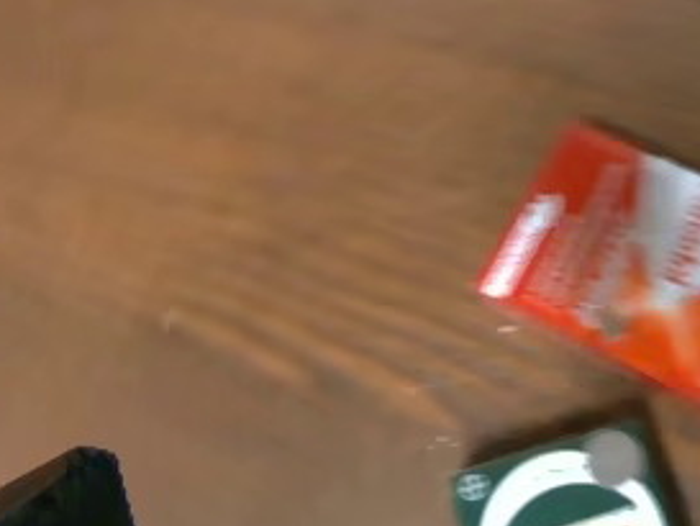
Which is the far one, point (x=11, y=114) or point (x=298, y=337)?
Answer: I'd go with point (x=11, y=114).
So which is further, point (x=460, y=427) or point (x=42, y=378)?
Answer: It's point (x=42, y=378).
I want to know how far point (x=221, y=504) is from the camera. Use centimetres.
Answer: Depth: 31.9 cm.
Point (x=455, y=270) — depth? Use centimetres.
Answer: Looks like 31.6 cm.
I'd like the distance from the camera to point (x=293, y=386). Use centimetres.
Answer: Its depth is about 32.3 cm.
Based on this photo, what's the distance between point (x=221, y=504) and point (x=11, y=114)? Use centimetres.
Answer: I'd say 20.5 cm.
